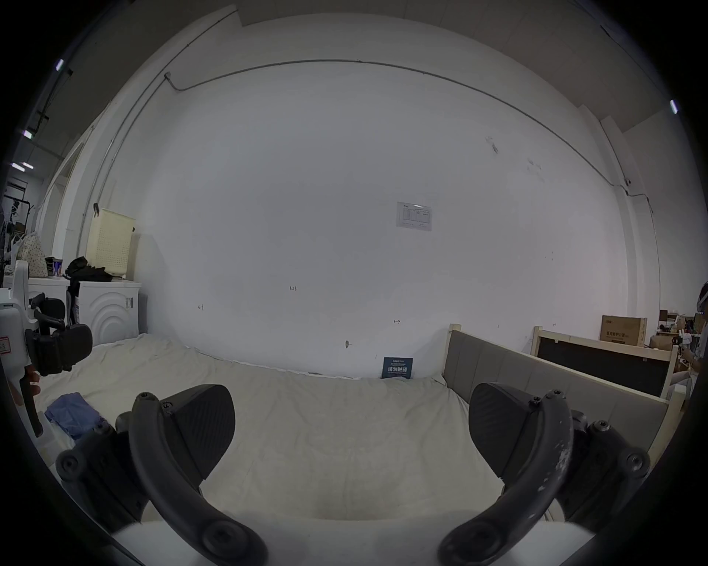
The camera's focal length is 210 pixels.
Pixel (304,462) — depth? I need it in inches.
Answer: 16.2 inches
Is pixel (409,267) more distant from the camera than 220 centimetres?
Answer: no
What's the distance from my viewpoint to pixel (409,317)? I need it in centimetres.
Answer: 117.8 centimetres
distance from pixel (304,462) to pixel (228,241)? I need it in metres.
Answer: 1.236 metres
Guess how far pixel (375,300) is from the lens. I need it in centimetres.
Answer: 117.5 centimetres
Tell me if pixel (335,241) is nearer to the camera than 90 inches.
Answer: yes
